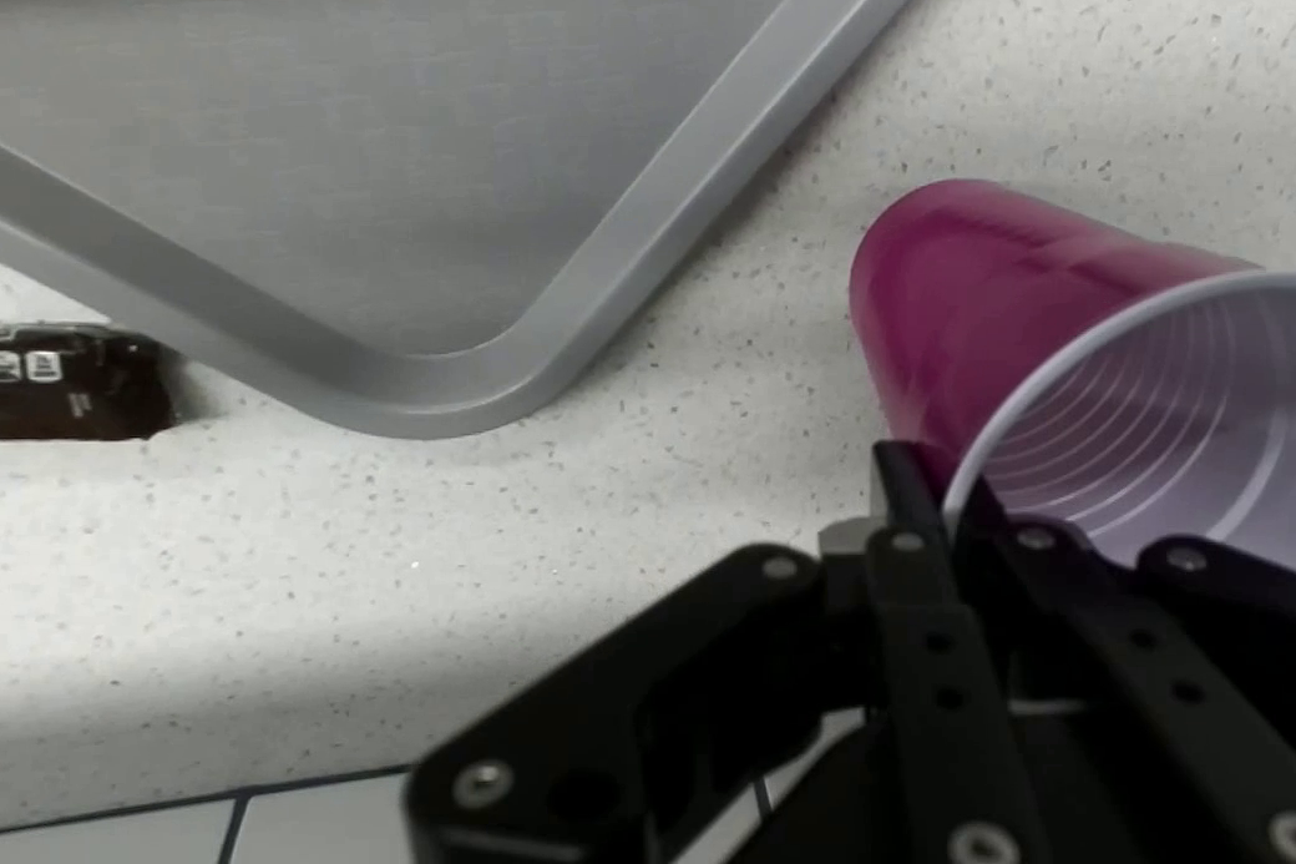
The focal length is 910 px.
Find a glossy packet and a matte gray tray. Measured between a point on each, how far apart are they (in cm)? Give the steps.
Glossy packet: at (56, 403), depth ≈ 23.9 cm
Matte gray tray: at (373, 191), depth ≈ 24.4 cm
Offset across the image ≈ 9.9 cm
Depth offset = 24.4 − 23.9 = 0.5 cm
Distance = √(offset across the image² + depth offset²) = √(9.9² + 0.5²) = 9.9 cm
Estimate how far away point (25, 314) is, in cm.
24.7
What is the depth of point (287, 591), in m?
0.315
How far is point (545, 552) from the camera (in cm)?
32.8
